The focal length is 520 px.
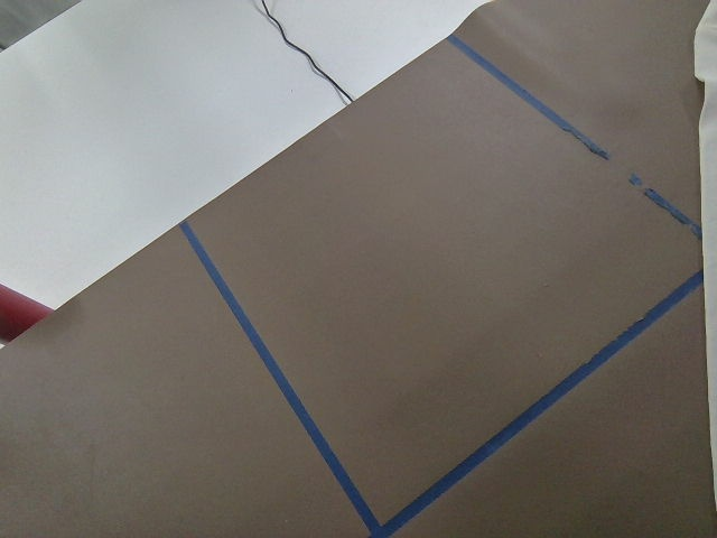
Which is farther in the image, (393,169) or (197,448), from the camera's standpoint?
(393,169)

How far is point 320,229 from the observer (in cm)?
56.9

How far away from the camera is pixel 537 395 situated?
456mm

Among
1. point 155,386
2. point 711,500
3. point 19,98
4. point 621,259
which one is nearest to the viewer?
point 711,500

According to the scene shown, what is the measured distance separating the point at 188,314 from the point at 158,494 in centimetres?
17.7

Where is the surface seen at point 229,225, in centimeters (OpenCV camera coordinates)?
(-14.8, -5.3, 59.3)

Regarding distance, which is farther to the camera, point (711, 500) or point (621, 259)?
point (621, 259)

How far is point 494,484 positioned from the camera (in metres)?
0.433

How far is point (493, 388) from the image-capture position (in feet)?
1.526

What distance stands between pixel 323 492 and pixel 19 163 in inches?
30.01

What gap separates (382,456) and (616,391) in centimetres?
20.9

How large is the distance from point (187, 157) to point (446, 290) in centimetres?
48.3

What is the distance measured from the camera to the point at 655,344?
1.491 feet

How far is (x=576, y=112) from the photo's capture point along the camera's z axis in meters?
0.569

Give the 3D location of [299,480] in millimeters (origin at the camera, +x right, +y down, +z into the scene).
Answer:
(-53, 185, 464)

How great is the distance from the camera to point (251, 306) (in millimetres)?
546

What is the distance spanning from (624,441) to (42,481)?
54.0 centimetres

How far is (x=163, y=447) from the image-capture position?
0.500m

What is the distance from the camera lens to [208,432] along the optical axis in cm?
49.8

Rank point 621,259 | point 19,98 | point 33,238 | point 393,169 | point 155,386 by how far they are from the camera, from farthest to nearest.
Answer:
point 19,98 > point 33,238 > point 393,169 > point 155,386 > point 621,259

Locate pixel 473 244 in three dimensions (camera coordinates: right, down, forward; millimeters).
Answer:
(116, -27, 527)

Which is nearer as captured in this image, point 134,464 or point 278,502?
point 278,502

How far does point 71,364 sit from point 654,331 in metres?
0.579
